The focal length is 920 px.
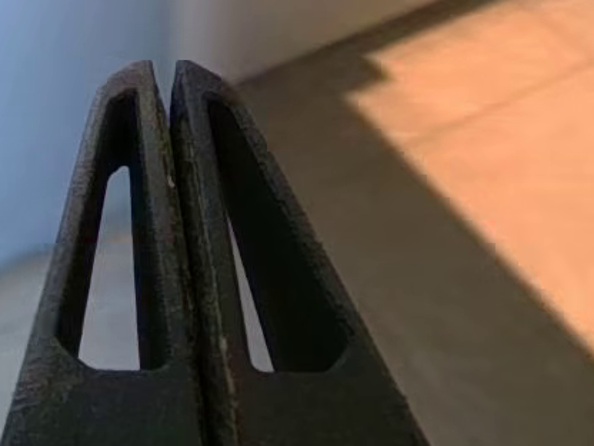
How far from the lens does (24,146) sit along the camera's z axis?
1041 mm

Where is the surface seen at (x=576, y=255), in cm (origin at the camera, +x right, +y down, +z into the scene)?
(35.5, 3.6, 134.3)

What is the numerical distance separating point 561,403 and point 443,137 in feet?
1.346

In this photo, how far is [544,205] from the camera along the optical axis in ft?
4.541

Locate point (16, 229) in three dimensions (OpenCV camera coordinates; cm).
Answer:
(-35.8, 1.0, 114.6)

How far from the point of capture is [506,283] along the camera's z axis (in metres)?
1.302

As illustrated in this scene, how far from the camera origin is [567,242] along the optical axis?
1354 millimetres

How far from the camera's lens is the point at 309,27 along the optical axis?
133.7 cm

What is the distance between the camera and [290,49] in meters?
1.347

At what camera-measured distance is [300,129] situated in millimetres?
1409

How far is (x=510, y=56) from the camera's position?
5.064 ft

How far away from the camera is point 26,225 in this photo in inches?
45.38

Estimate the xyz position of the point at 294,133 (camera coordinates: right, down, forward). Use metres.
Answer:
(-0.009, -0.135, 1.404)
